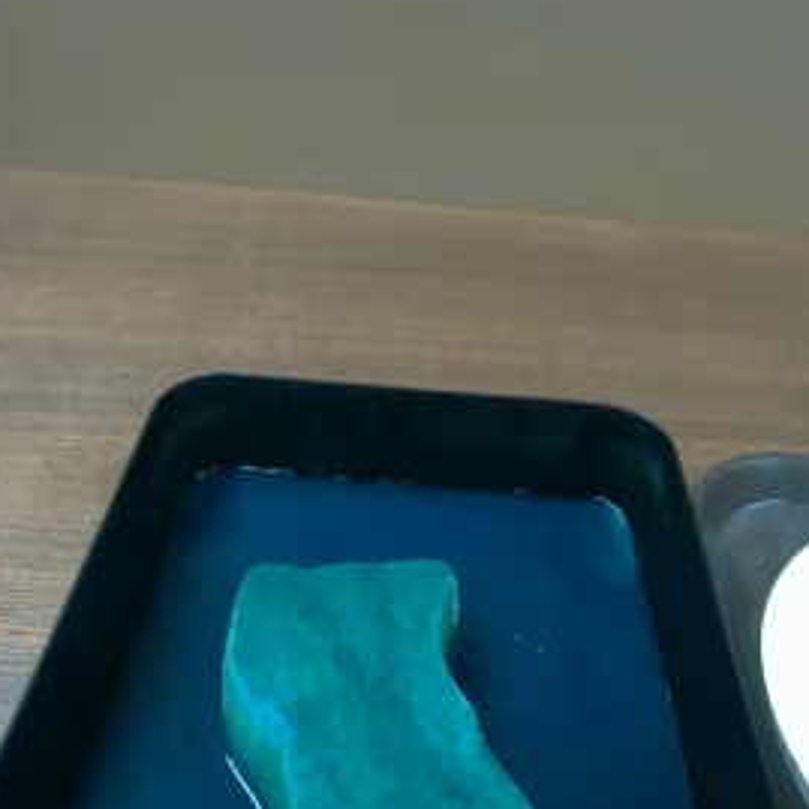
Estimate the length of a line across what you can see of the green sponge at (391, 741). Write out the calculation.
Actual size ≈ 6.8 cm
Endpoints: (230, 745), (483, 739)
Apparent size = sqrt((483 - 230)^2 + (745 - 739)^2) = 253 px
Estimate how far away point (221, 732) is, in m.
0.280
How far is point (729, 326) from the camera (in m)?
0.514
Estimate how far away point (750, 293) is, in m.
0.547
